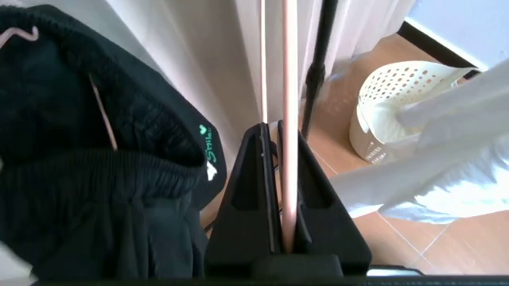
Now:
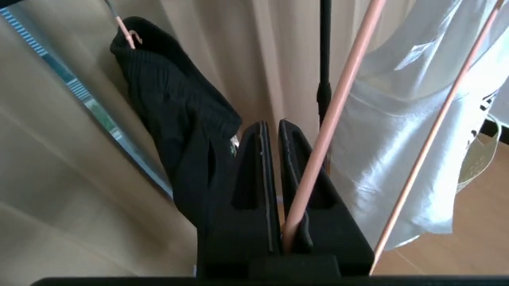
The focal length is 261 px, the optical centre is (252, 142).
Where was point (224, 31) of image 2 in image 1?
out of view
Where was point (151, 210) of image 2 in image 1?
hidden
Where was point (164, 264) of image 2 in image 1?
hidden
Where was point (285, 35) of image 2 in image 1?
out of view
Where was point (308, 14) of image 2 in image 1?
out of view
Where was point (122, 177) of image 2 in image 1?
hidden
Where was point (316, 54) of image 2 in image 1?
out of view
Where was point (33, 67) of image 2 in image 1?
out of view
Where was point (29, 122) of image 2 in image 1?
out of view
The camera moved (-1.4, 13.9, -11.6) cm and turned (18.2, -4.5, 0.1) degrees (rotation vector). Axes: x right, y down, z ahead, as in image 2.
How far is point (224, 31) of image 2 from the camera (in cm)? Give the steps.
In image 1: out of view, so can't triangulate
Depth: about 62.5 cm
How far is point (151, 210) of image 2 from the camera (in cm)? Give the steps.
In image 1: hidden, so can't triangulate
Depth: about 77.0 cm
